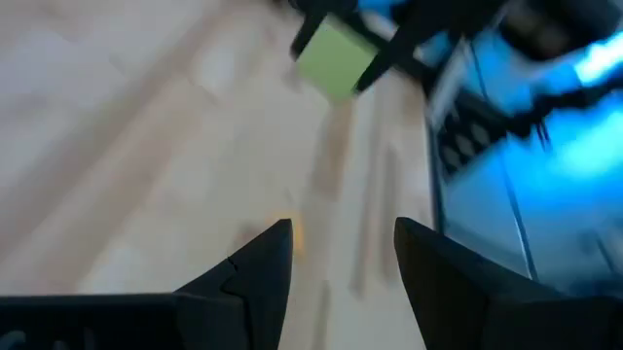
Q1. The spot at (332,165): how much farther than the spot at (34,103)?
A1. 12.2 centimetres.

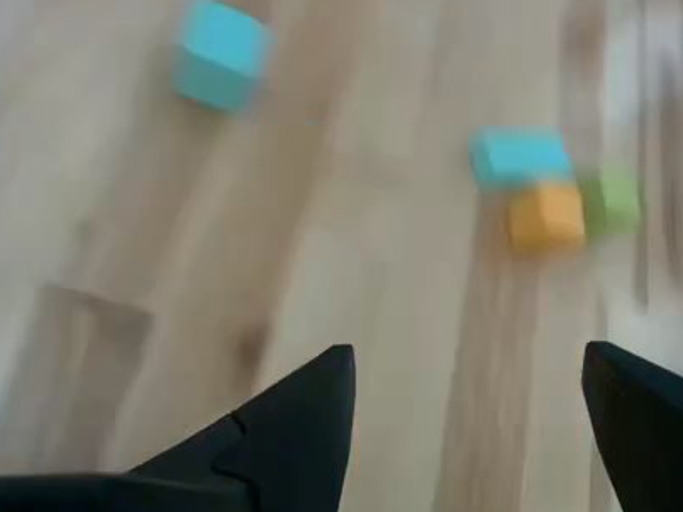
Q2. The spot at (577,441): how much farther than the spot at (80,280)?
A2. 5.5 centimetres.

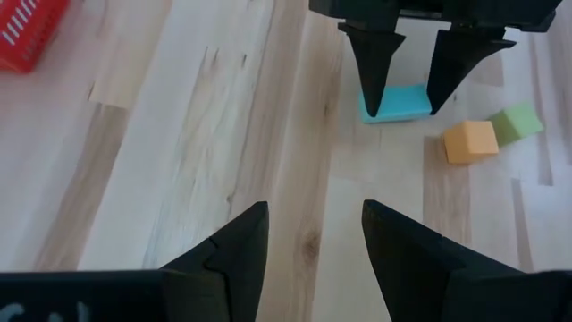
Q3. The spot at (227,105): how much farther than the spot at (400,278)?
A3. 18.2 centimetres.

